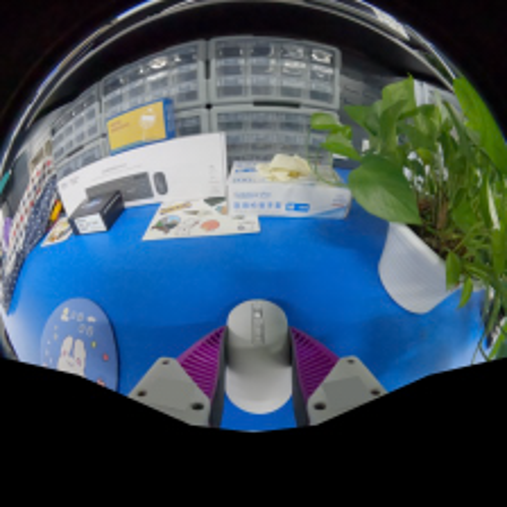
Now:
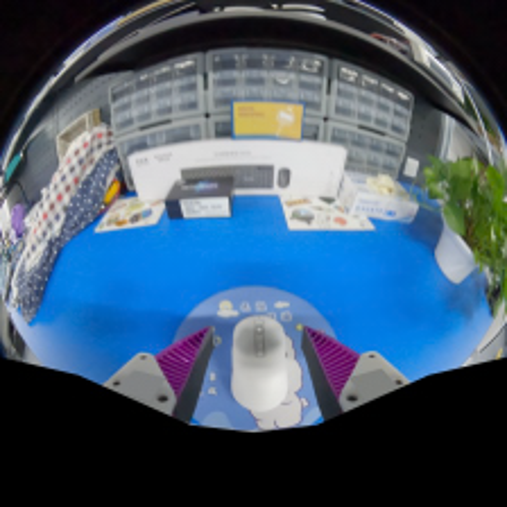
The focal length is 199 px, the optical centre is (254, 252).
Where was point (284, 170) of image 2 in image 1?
[158, 175]
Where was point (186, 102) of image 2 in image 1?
[91, 128]
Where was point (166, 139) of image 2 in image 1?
[82, 162]
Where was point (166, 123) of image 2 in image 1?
[81, 148]
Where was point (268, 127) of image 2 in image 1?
[134, 135]
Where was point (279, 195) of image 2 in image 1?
[161, 203]
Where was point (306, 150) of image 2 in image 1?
[174, 148]
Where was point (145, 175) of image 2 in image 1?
[68, 197]
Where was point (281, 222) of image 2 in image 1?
[141, 233]
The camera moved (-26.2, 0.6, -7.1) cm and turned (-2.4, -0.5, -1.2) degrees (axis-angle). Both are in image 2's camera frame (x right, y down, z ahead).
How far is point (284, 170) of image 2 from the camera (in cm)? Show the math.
In image 1: (158, 175)
Lens distortion: too large to triangulate
Depth: about 42.3 cm
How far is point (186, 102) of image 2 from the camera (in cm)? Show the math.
In image 1: (91, 128)
Lens distortion: too large to triangulate
Depth: about 34.8 cm
